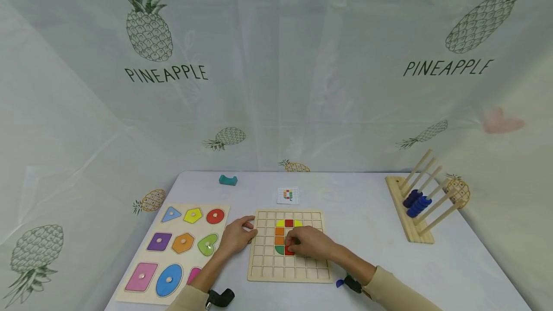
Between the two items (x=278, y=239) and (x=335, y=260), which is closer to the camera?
(x=335, y=260)

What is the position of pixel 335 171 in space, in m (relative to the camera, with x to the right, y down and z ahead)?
(0.236, 0.071, 0.777)

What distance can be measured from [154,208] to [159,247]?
181 mm

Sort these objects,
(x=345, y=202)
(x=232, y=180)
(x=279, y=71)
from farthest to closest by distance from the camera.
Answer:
(x=232, y=180) > (x=345, y=202) > (x=279, y=71)

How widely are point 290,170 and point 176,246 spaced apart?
18.36 inches

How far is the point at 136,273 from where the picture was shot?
1.720ft

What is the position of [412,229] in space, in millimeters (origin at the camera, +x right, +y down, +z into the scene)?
(404, 244, 583)

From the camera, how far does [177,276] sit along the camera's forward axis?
1.677 ft

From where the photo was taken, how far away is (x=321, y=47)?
0.39 metres

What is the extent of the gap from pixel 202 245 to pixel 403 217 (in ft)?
2.04

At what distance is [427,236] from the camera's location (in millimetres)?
568

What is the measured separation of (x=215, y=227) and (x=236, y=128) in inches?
13.74

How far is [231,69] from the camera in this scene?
43.5cm

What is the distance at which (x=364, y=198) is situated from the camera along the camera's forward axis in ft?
2.23

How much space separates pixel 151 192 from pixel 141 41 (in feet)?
1.70

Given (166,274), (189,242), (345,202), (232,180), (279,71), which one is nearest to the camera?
(279,71)

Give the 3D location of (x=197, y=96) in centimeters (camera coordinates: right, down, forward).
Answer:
(-19.8, -16.6, 49.7)

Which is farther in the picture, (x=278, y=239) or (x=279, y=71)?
(x=278, y=239)

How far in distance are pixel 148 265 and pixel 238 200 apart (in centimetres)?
30.8

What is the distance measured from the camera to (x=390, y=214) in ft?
2.08

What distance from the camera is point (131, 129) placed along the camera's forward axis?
0.55m

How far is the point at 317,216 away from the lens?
63.3 cm

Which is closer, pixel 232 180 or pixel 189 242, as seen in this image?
pixel 189 242
